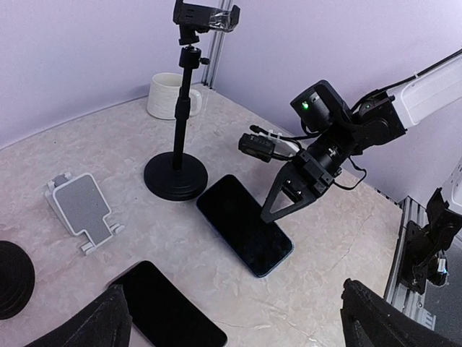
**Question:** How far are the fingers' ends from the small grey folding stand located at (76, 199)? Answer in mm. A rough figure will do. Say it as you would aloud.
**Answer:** two hundred eighty-nine millimetres

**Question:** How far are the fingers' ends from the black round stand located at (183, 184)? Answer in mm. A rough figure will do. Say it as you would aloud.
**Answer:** three hundred thirty-two millimetres

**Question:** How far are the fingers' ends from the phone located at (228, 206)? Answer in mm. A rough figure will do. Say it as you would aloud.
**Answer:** two hundred sixty-seven millimetres

